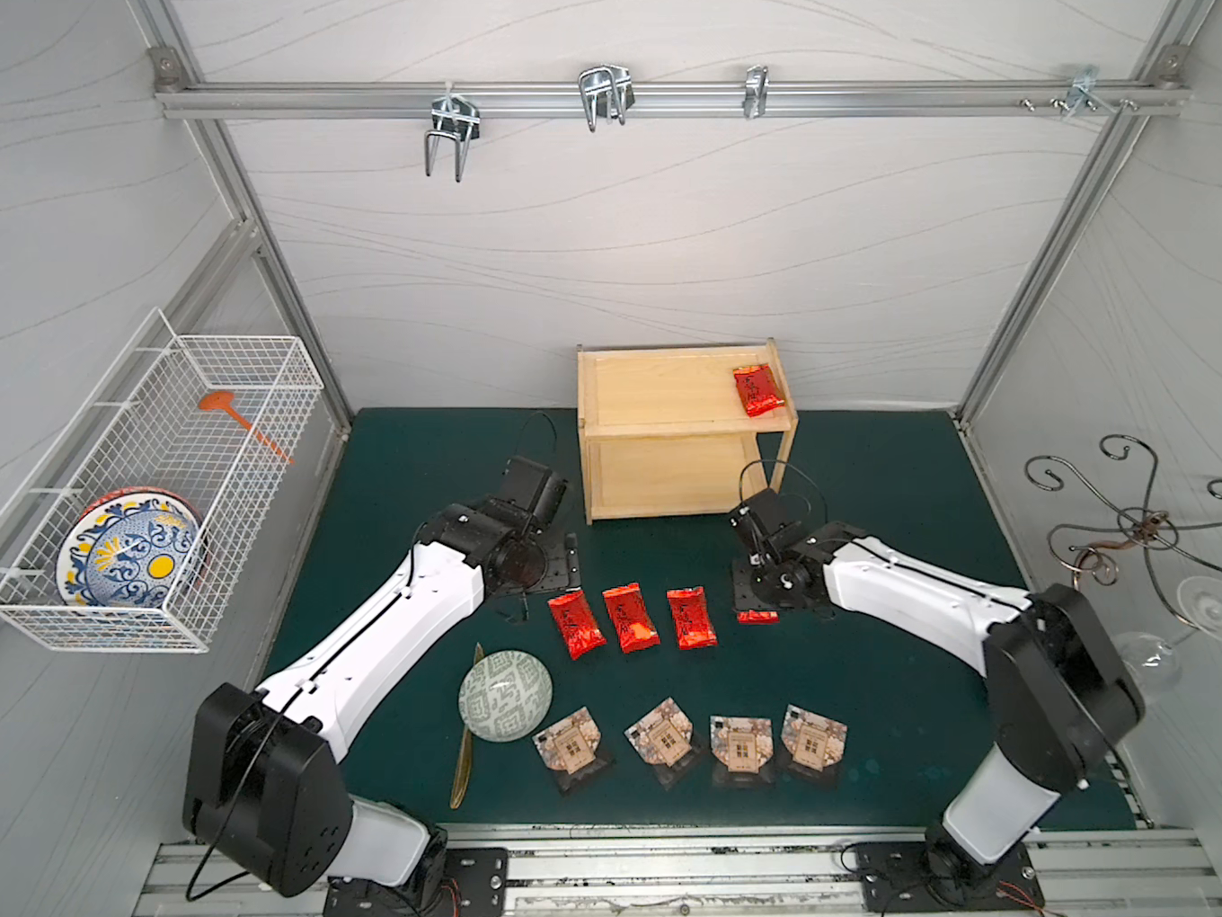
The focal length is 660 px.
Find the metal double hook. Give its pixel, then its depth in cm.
(454, 115), 79.7 cm
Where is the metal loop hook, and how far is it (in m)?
(606, 88), 0.782 m
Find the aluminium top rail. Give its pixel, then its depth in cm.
(645, 99), 80.0 cm
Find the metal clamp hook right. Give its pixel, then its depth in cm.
(1084, 93), 78.0 cm
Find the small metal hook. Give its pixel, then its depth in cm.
(756, 100), 79.7 cm
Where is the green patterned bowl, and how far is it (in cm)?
(504, 697), 88.3 cm
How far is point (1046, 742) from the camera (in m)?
0.467
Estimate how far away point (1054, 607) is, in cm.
49.3
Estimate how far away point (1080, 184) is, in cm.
92.4
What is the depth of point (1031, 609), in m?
0.507
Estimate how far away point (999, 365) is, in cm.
115.7
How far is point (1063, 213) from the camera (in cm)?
96.5
